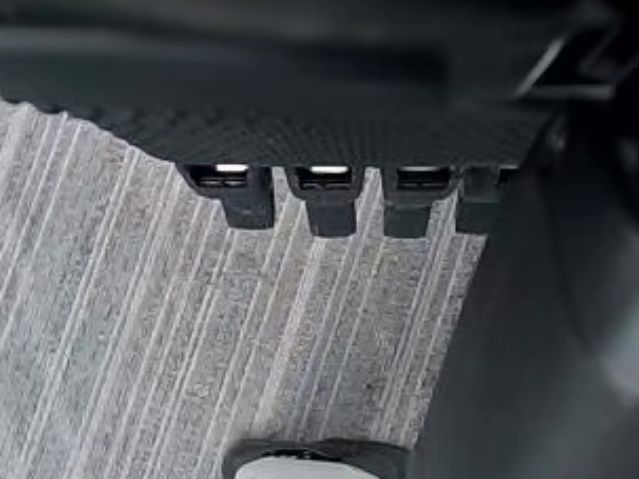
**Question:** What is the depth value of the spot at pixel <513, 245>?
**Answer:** 6.6 cm.

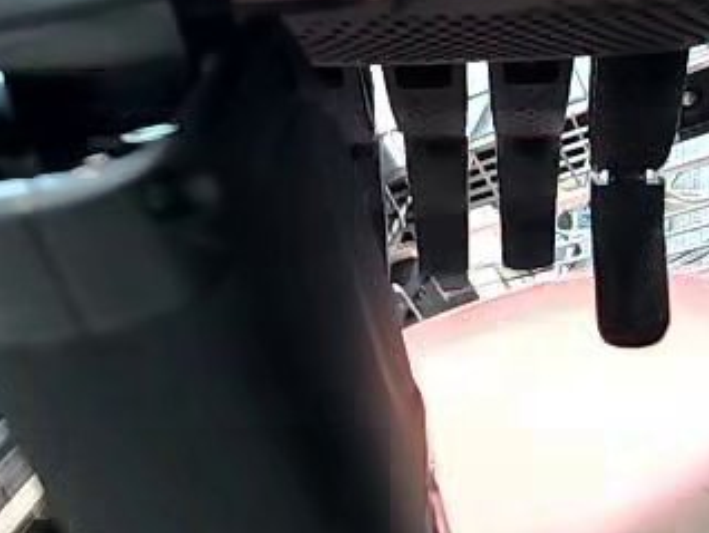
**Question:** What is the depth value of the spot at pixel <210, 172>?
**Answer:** 5.2 cm.

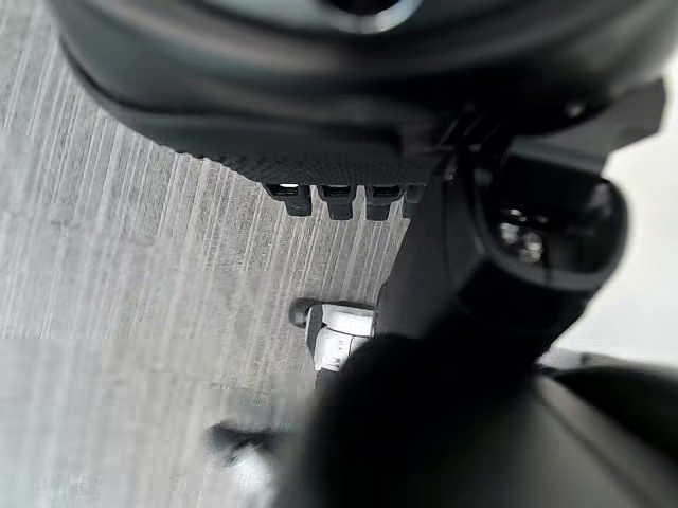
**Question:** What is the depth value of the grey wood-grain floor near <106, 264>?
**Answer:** 59.4 cm.

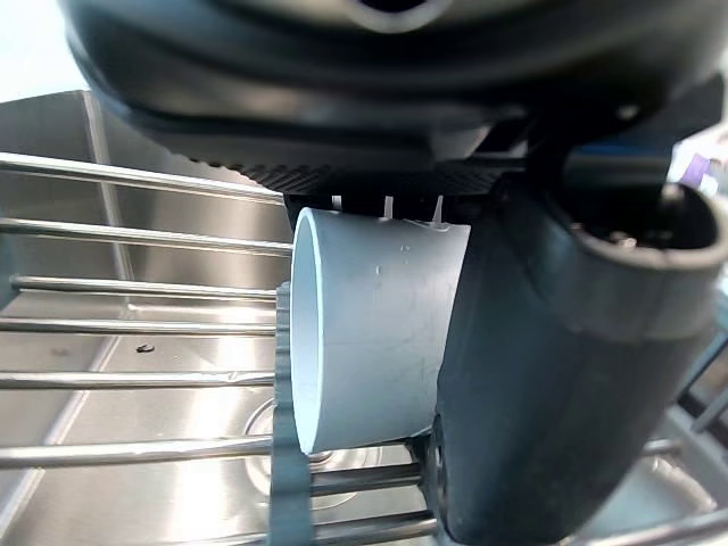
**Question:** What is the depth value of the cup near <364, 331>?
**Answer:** 7.9 cm.

